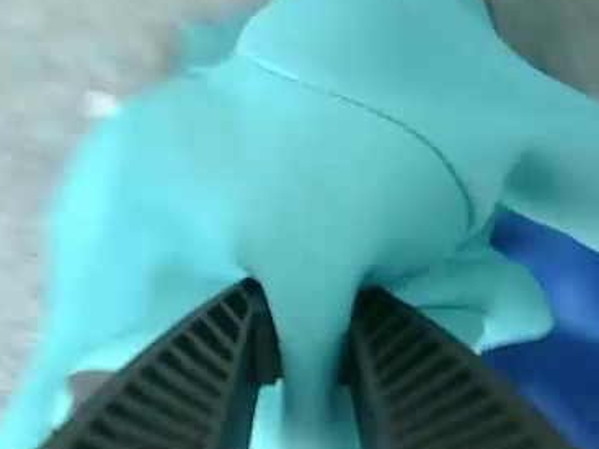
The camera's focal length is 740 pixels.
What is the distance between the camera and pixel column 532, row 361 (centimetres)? 22.3 centimetres
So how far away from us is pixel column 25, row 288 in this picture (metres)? 0.358 metres
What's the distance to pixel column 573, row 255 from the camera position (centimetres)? 21.8 centimetres
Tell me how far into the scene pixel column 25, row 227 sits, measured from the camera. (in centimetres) 35.4 centimetres
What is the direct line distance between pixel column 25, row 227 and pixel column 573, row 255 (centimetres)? 24.9 centimetres
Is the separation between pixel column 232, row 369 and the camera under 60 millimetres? no
